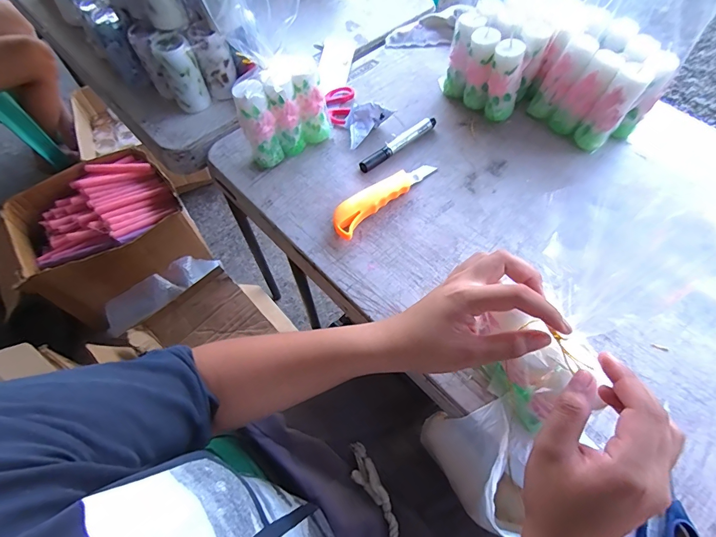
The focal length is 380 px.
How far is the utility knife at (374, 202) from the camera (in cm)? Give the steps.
Opposite edges: (338, 235), (426, 165)
Physical size parallel to the image plane ≈ 14.5 cm
Size in pixels = √((426 - 338)² + (235 - 165)²) = 112 px
Distance from the camera = focal length · physical size / size in pixels = 380 · 14.5 / 112 = 49.2 cm
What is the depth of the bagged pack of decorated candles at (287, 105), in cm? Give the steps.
Opposite edges: (267, 66), (300, 152)
Physical size parallel to the image plane ≈ 12.2 cm
Size in pixels = √((300 - 267)² + (152 - 66)²) = 92 px
Distance from the camera = focal length · physical size / size in pixels = 380 · 12.2 / 92 = 50.4 cm
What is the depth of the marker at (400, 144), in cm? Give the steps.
Opposite edges: (360, 169), (435, 118)
Physical size parallel to the image plane ≈ 12.8 cm
Size in pixels = √((435 - 360)² + (169 - 118)²) = 91 px
Distance from the camera = focal length · physical size / size in pixels = 380 · 12.8 / 91 = 53.5 cm
